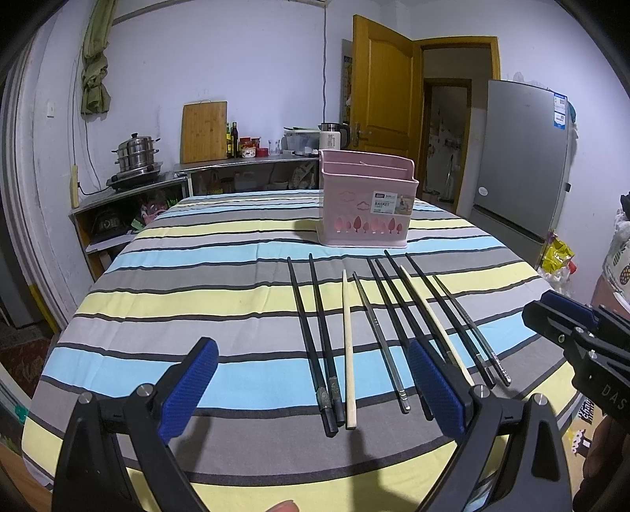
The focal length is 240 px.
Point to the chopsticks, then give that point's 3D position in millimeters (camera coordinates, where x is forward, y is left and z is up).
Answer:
(346, 342), at (205, -31, -63)

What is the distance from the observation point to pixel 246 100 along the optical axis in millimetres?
1390

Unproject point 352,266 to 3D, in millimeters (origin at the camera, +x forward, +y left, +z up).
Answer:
(315, -54, 6)

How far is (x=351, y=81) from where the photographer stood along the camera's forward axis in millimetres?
1368

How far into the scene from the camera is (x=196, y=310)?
231mm

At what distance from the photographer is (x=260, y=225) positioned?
42.0 centimetres

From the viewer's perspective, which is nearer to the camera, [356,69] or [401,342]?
[401,342]

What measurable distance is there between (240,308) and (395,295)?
0.561ft

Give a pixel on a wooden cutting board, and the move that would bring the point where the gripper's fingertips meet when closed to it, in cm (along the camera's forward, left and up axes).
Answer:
(204, 132), offset (120.2, 72.3, 97.0)

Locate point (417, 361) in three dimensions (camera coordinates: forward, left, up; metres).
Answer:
(0.096, -0.048, -0.041)

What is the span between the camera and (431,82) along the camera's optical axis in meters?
2.345

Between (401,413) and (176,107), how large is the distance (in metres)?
1.877

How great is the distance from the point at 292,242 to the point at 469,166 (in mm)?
3195

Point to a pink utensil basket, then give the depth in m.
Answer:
[366,204], 0.336 m

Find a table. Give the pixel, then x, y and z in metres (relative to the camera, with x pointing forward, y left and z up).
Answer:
(165, 283), at (0.267, 0.185, -0.016)

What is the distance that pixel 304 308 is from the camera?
0.801 feet

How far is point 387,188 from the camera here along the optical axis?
322mm

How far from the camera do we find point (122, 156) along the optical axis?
0.936 meters

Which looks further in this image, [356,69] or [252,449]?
[356,69]

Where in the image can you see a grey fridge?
(523, 158)

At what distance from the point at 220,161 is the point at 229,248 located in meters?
1.263

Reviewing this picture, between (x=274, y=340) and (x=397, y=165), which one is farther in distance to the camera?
(x=397, y=165)
